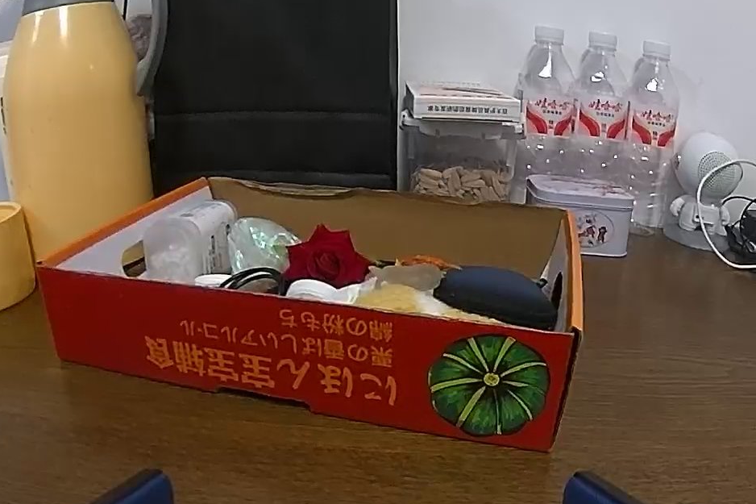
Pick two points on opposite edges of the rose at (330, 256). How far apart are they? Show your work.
Actual span ≈ 5.8 cm
Edges: (287, 252), (370, 260)
Span in pixels = sqrt((370 - 287)^2 + (260 - 252)^2) = 83 px
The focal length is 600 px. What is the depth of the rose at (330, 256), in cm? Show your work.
Distance from the camera = focal length * actual span / span in pixels = 600 * 5.8 / 83 = 41.9 cm
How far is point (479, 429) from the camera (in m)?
0.299
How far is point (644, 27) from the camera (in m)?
0.573
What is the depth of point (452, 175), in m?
0.559
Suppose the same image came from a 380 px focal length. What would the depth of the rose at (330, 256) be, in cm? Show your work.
Distance from the camera = focal length * actual span / span in pixels = 380 * 5.8 / 83 = 26.6 cm
